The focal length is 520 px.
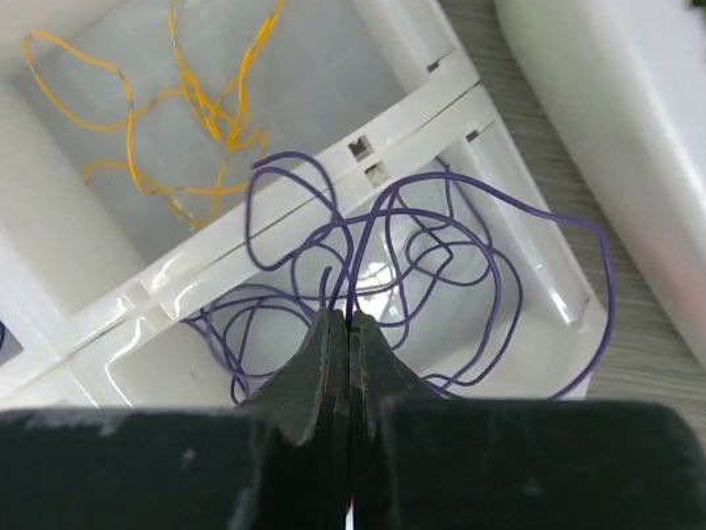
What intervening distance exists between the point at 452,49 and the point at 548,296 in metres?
0.107

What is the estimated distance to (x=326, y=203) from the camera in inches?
6.60

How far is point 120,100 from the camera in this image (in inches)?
9.12

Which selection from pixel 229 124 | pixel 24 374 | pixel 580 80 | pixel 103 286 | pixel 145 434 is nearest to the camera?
pixel 145 434

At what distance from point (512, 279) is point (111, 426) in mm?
221

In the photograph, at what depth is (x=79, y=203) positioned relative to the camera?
22.2 cm

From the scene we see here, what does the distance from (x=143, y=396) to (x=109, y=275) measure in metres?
0.053

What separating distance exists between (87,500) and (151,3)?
241 mm

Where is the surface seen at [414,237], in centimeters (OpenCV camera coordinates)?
(3.0, -1.3, 24.7)

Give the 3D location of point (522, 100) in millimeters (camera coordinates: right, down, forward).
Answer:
(79, -76, 237)

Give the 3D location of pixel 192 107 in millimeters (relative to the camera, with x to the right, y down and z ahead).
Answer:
(-73, -71, 233)

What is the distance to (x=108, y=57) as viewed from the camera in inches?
8.95

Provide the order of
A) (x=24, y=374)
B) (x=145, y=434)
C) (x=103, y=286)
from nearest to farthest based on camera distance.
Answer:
1. (x=145, y=434)
2. (x=24, y=374)
3. (x=103, y=286)

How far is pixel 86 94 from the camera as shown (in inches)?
9.08

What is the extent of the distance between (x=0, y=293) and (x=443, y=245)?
0.588ft

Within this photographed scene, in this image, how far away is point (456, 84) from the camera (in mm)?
191

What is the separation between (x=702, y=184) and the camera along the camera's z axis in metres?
0.100

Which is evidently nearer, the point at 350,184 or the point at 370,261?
the point at 350,184

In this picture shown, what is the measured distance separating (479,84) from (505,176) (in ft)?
0.125

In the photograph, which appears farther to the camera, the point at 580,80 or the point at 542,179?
the point at 542,179

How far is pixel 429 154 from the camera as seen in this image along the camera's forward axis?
17.0 centimetres

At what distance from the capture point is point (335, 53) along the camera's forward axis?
229mm
